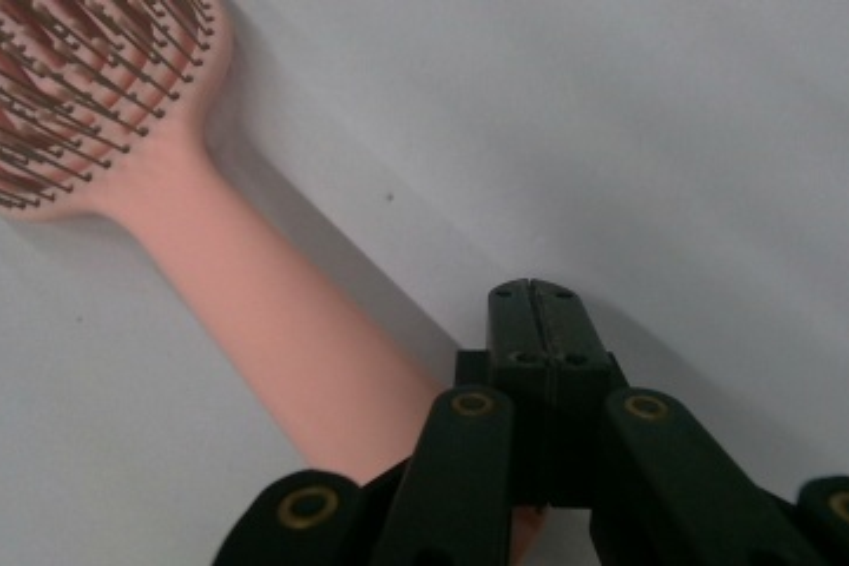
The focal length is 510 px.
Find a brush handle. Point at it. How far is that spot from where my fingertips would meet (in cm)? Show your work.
Where the fingertips would meet: at (518, 312), depth ≈ 11.2 cm
Brush handle: at (272, 319), depth ≈ 9.8 cm
Forward = object depth - fingertip depth = 9.8 - 11.2 = -1.4 cm
Right of the fingertips ≈ -4.8 cm
Down from the fingertips ≈ 0.1 cm
Straight-line distance = √(forward² + right² + down²) = √((-1.4)² + (-4.8)² + 0.1²) = 5.0 cm
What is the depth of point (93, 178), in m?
0.104
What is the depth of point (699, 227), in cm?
11.2
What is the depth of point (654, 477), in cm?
5.5
